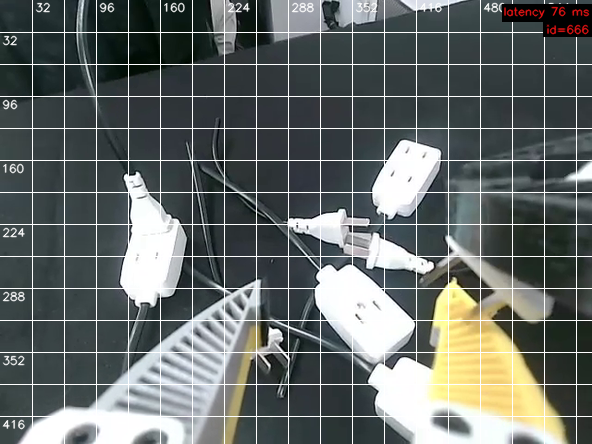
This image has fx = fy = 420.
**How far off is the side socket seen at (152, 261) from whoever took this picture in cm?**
~25.9 cm

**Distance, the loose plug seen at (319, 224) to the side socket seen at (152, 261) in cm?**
~10.9 cm

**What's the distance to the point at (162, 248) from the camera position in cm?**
~26.4 cm

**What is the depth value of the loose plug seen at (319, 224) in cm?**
~27.8 cm

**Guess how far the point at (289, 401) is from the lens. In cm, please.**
~21.9 cm

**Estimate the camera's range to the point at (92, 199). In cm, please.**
~34.2 cm

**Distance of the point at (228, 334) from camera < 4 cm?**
no

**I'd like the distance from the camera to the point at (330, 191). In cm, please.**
~31.2 cm

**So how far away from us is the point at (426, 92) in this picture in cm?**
~37.0 cm

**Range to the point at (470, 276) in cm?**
~24.8 cm

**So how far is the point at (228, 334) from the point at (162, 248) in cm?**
~17.7 cm

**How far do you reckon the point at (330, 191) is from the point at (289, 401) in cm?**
~15.2 cm

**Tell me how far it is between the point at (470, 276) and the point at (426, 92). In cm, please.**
~19.1 cm

